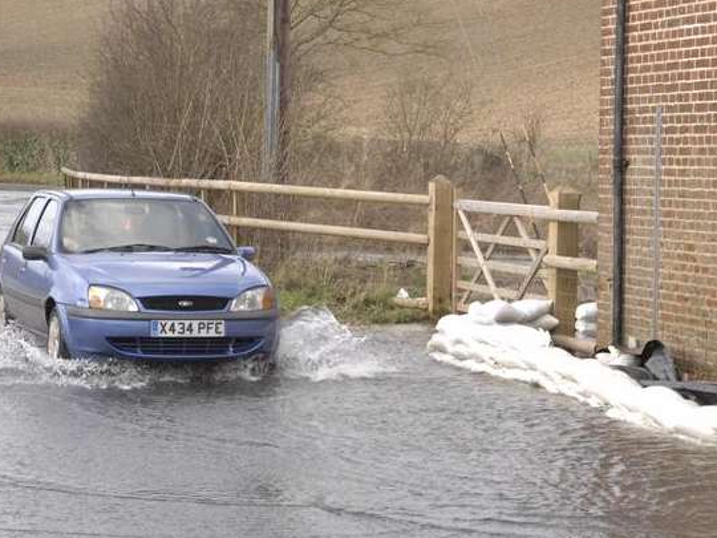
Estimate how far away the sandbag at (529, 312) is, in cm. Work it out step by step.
Edges: (511, 305), (552, 304)
Real span ≈ 35.8 cm
Span in pixels = √((552 − 511)² + (305 − 304)²) = 41 px
Focal length ≈ 1750 px
Depth = focal length × real span ÷ span in pixels = 1750 × 35.8 ÷ 41 = 1528.0 cm
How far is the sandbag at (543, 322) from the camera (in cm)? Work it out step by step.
Edges: (528, 322), (554, 330)
Real span ≈ 23.1 cm
Span in pixels = √((554 − 528)² + (330 − 322)²) = 27 px
Depth = focal length × real span ÷ span in pixels = 1750 × 23.1 ÷ 27 = 1497.2 cm
